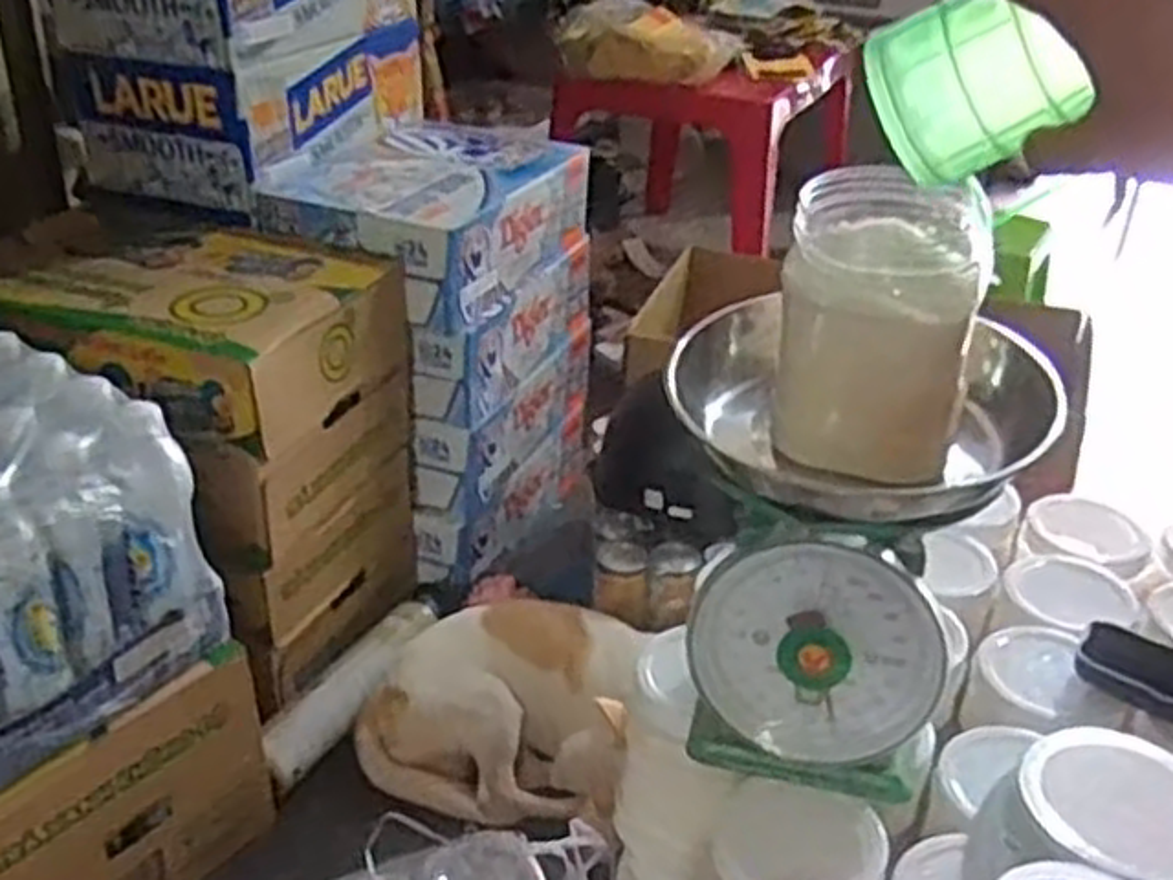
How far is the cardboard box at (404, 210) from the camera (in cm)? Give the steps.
Edge pixels: (251, 195), (586, 231)
True span ≈ 40.0 cm
Span in the image = √((586 − 251)² + (231 − 195)²) = 337 px
Focal length ≈ 1180 px
Depth = focal length × true span ÷ span in the image = 1180 × 40.0 ÷ 337 = 140.1 cm
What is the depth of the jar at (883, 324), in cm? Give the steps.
Edge pixels: (901, 168), (853, 479)
True span ≈ 15.8 cm
Span in the image = √((901 − 853)² + (479 − 168)²) = 315 px
Depth = focal length × true span ÷ span in the image = 1180 × 15.8 ÷ 315 = 59.2 cm
